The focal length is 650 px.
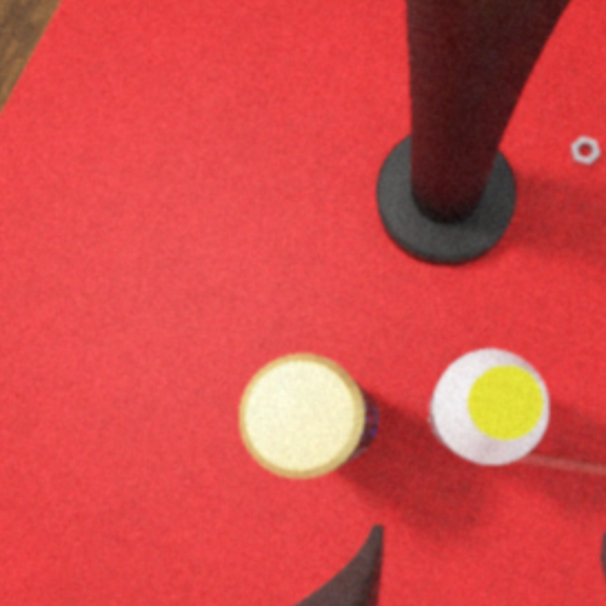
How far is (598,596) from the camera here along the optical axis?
14.12 inches

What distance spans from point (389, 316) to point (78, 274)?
200 mm

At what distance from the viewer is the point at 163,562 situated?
1.338 feet

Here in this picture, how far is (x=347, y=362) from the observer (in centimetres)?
41.2

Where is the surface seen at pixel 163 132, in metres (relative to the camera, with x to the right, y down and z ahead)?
(-0.087, -0.111, 0.463)

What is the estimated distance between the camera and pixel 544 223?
40.8 cm

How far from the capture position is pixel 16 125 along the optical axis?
48.0 cm

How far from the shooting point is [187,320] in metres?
0.435

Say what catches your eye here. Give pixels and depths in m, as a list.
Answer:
- bottle (489,407): 0.246 m
- can (307,416): 0.276 m
- nut (584,145): 0.410 m

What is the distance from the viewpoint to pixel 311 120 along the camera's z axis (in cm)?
44.8

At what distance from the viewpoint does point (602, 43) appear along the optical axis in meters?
0.425

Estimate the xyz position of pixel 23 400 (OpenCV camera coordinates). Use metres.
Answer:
(-0.168, 0.063, 0.442)
